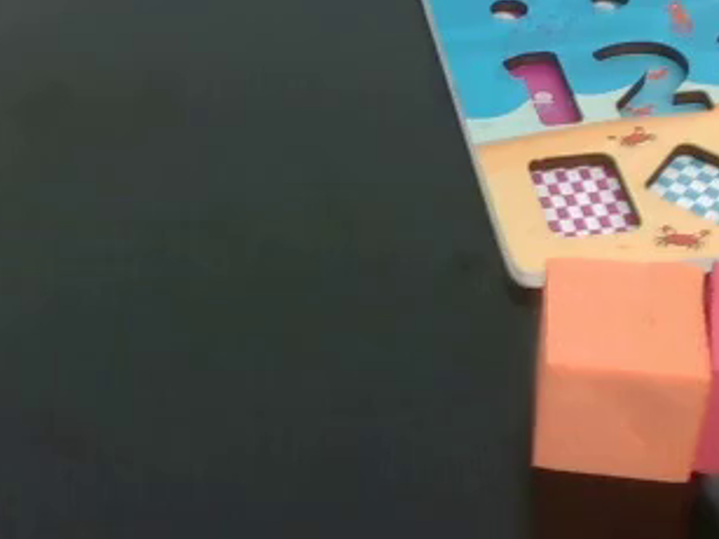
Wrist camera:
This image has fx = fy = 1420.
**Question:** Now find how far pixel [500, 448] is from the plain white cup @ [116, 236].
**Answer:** not in this picture

